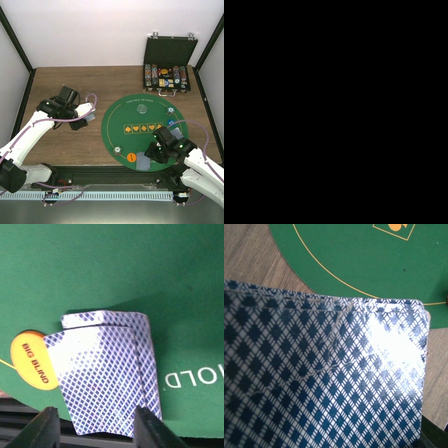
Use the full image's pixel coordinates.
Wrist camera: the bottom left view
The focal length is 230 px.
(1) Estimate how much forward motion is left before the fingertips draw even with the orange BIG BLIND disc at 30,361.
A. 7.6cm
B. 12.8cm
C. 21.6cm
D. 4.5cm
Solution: A
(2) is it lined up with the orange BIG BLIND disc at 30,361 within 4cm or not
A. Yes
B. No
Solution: B
